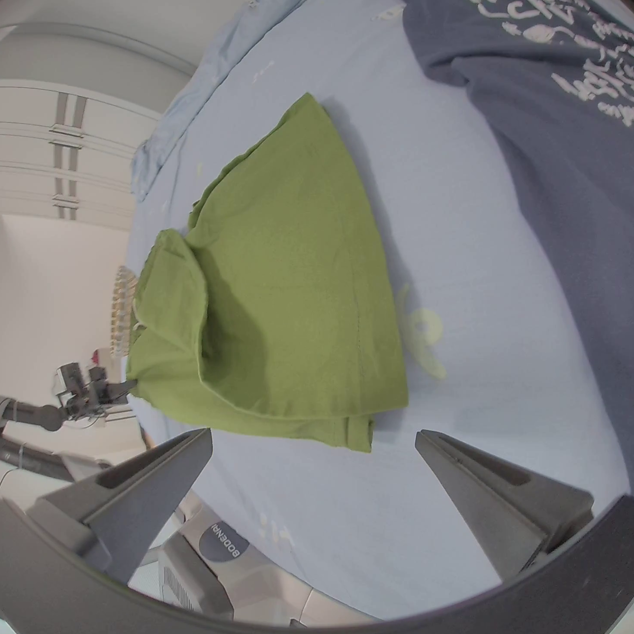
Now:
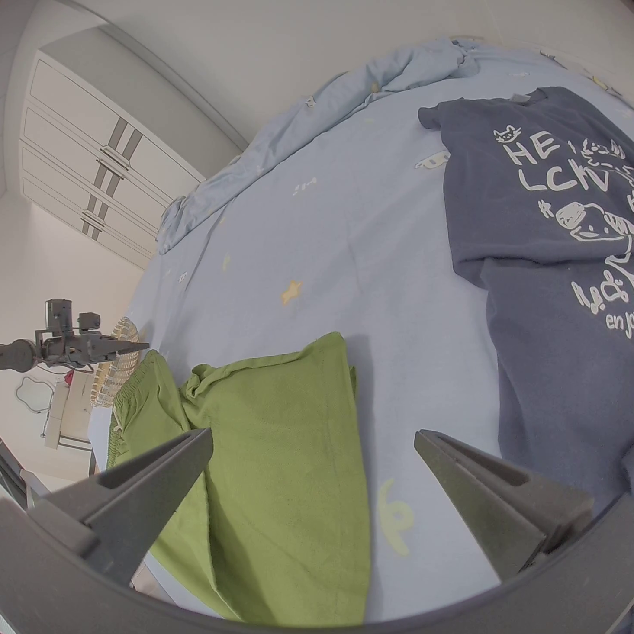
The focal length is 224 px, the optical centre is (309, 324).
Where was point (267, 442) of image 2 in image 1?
[265, 297]
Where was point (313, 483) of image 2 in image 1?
[319, 319]
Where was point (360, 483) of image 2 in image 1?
[370, 296]
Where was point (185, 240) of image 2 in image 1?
[158, 177]
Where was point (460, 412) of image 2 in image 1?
[467, 192]
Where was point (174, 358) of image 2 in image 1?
hidden
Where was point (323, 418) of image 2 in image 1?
[317, 244]
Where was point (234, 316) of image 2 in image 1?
hidden
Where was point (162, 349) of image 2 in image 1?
hidden
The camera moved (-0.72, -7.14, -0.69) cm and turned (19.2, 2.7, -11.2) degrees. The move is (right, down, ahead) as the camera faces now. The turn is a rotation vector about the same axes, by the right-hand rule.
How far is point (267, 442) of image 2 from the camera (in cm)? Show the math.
Same point in image 1: (265, 297)
Lens distortion: too large to triangulate
Depth ≈ 17.8 cm
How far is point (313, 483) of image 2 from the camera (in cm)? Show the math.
Same point in image 1: (319, 319)
Lens distortion: too large to triangulate
Depth ≈ 14.3 cm
